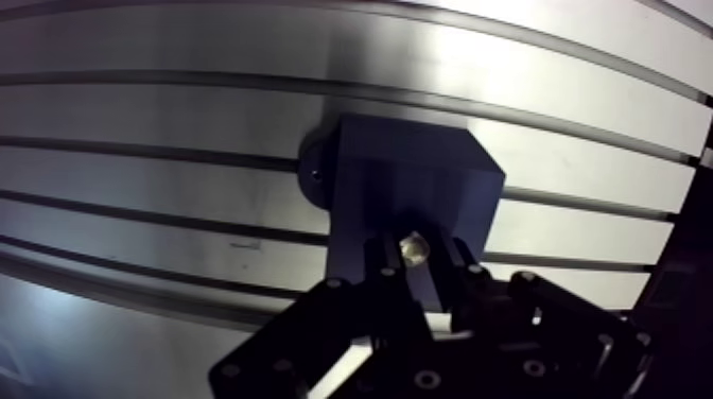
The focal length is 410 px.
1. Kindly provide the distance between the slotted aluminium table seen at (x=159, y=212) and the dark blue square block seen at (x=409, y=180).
18.1 cm
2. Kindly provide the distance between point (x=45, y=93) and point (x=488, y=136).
30.0 cm
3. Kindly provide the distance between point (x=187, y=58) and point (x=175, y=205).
9.9 cm
